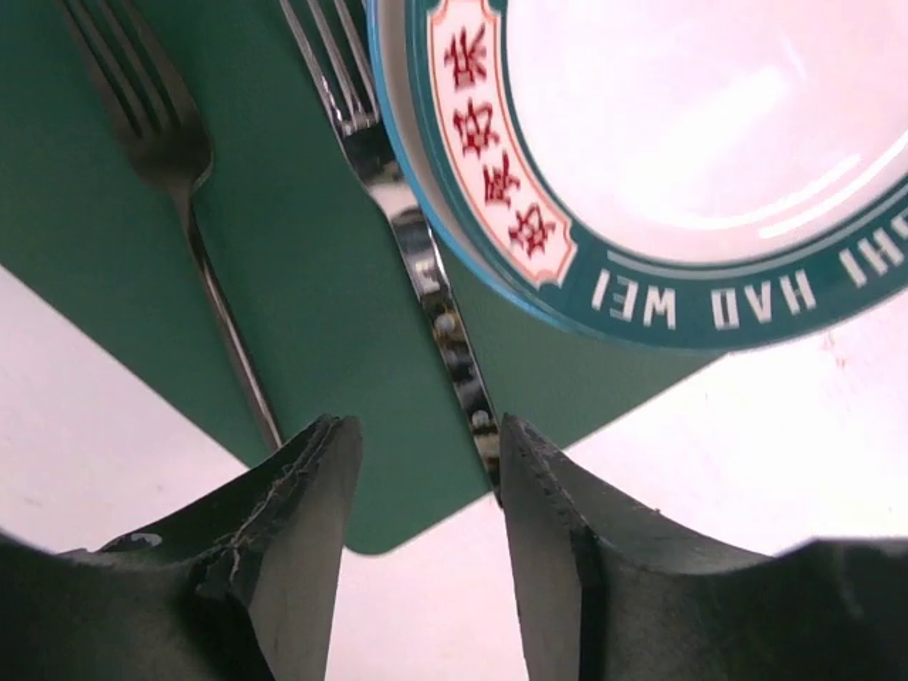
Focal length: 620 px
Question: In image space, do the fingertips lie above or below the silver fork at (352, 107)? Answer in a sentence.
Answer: The fingertips appear below the silver fork at (352, 107) in the picture.

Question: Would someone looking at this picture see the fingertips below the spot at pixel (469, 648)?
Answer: No.

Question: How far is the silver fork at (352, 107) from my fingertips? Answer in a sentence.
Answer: The silver fork at (352, 107) sits 10.2 cm from the gripper's fingertips.

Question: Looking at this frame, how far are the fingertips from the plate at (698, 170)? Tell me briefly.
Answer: Distance from the fingertips to the plate at (698, 170): 12.4 cm.

